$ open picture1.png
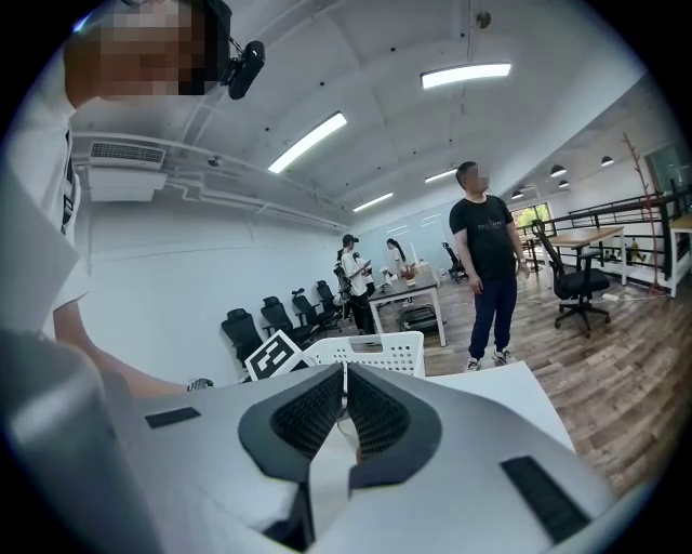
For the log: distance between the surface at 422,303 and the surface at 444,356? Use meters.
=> roughly 1.93 m
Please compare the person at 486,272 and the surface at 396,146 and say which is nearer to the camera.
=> the person at 486,272
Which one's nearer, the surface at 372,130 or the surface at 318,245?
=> the surface at 372,130
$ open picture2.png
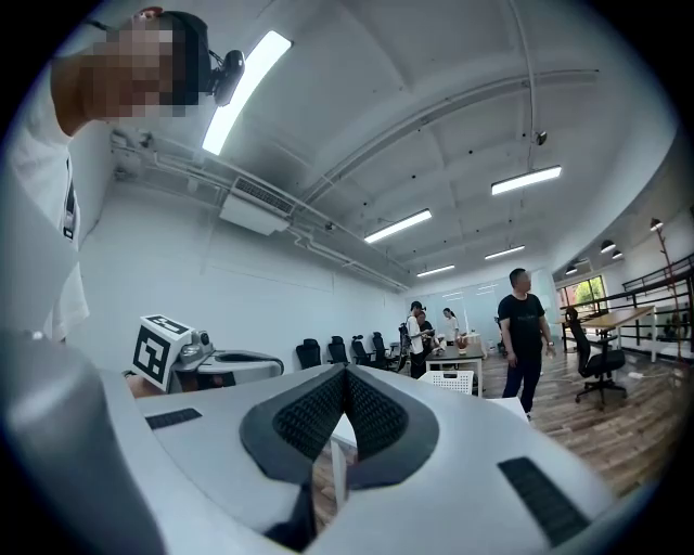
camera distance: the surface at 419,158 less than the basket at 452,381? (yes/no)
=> no
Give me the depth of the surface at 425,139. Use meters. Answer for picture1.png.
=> roughly 2.94 m
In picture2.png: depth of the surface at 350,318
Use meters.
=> roughly 3.87 m
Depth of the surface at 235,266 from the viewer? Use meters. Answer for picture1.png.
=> roughly 2.37 m
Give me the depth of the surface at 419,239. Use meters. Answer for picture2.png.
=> roughly 4.42 m
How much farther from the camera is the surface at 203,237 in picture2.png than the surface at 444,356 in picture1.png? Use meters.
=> 0.42 m
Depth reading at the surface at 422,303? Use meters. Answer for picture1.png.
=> roughly 3.33 m
